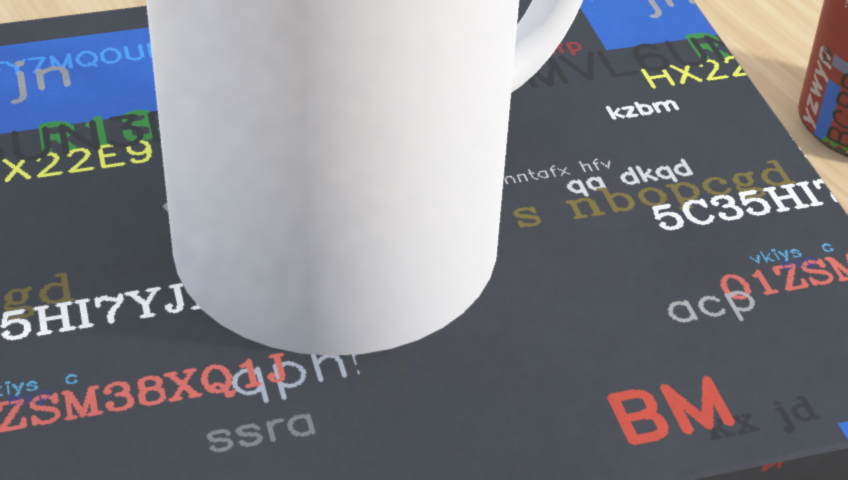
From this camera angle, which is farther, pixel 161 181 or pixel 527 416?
pixel 161 181

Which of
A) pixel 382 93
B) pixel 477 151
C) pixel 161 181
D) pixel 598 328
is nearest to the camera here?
pixel 382 93

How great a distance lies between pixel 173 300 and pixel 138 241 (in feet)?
0.066

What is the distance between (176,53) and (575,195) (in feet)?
0.355

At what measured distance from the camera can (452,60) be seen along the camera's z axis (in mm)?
265

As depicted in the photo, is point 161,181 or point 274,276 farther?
point 161,181

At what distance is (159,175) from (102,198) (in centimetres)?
1.4

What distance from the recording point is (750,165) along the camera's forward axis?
35.2cm

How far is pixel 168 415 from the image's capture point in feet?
0.953

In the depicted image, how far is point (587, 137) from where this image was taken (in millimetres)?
357

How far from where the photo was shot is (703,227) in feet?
1.100

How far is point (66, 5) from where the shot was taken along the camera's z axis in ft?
2.059

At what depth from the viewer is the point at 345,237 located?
282 mm

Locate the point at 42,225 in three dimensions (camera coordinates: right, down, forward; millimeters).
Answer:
(-82, -3, 329)

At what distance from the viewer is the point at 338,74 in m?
0.257

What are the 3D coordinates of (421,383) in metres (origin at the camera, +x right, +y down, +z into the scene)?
(0.000, 0.028, 0.299)

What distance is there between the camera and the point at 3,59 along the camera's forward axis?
1.222 ft

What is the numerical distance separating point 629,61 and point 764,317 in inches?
3.58

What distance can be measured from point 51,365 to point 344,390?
57 millimetres

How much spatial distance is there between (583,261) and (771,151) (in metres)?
0.061

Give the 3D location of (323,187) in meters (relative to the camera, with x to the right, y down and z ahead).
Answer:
(-0.018, -0.009, 0.274)

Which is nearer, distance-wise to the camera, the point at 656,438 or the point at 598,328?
the point at 656,438

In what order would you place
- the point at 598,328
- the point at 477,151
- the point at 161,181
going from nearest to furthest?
the point at 477,151 < the point at 598,328 < the point at 161,181
